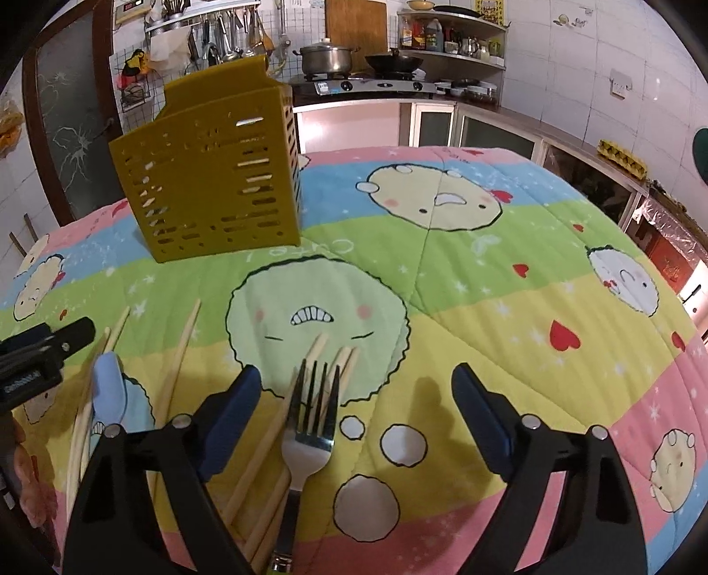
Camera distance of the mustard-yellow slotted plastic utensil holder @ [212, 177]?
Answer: Around 6.8 inches.
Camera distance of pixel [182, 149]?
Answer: Around 6.0 inches.
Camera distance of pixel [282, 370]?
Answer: Around 5.6 inches.
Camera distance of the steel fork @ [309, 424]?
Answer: Around 4.6 inches.
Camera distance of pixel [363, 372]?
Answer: Around 5.6 inches.
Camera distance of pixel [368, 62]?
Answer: Around 43.9 inches.
